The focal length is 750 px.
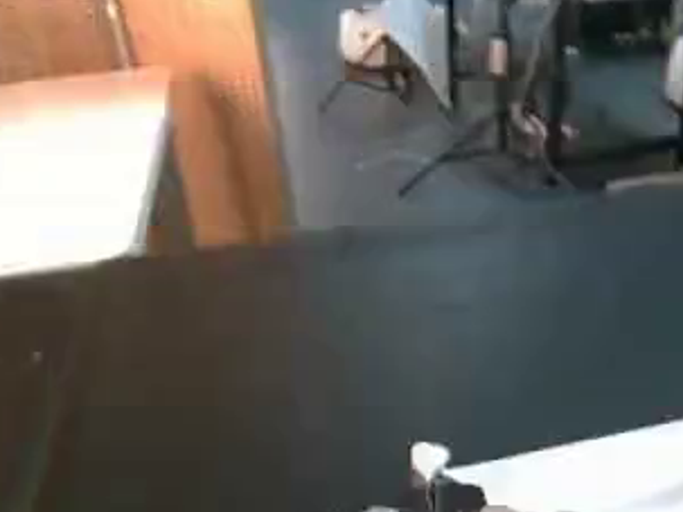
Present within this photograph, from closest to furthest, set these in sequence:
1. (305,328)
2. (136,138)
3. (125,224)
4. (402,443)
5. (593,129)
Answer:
(402,443), (305,328), (125,224), (136,138), (593,129)

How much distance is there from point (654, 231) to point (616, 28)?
3954 mm

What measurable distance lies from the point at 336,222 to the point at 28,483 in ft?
7.232

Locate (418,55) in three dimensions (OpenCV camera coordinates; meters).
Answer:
(0.372, -0.945, 3.599)

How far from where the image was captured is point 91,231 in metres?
0.663

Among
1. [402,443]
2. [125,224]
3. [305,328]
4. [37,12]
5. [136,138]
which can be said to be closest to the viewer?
[402,443]

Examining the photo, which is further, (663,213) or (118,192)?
(118,192)

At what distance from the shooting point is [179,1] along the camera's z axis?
1.073 meters

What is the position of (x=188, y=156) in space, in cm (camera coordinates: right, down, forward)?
(-23.7, -15.3, 120.2)

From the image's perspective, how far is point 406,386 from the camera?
42.1 centimetres

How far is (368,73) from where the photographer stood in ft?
13.300

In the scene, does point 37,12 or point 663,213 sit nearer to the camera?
point 663,213

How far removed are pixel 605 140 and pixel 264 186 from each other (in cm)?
208.6

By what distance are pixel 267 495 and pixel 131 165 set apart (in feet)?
1.648

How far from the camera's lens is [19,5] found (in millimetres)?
1210

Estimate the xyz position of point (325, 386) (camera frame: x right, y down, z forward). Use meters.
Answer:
(-0.008, 0.076, 0.429)

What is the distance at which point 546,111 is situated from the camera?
271.6cm

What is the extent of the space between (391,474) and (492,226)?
264 millimetres

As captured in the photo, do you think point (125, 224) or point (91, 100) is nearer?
point (125, 224)

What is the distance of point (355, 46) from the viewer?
13.514 ft

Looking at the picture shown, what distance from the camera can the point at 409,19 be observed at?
3.646 metres

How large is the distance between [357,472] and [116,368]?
7.19 inches

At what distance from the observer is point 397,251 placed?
0.555 m
